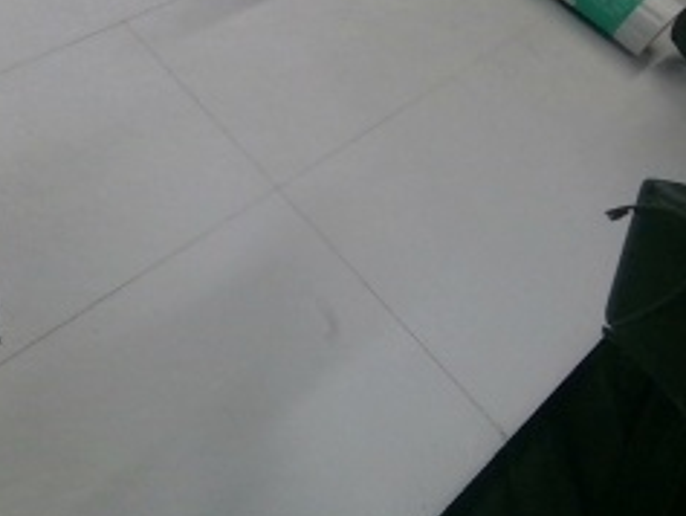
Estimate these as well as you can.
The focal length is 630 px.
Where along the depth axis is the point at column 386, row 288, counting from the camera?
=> 20.9 centimeters.
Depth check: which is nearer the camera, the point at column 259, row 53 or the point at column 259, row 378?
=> The point at column 259, row 378.
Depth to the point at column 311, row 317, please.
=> 19.7 centimeters.
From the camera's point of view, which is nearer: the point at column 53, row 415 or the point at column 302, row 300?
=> The point at column 53, row 415.
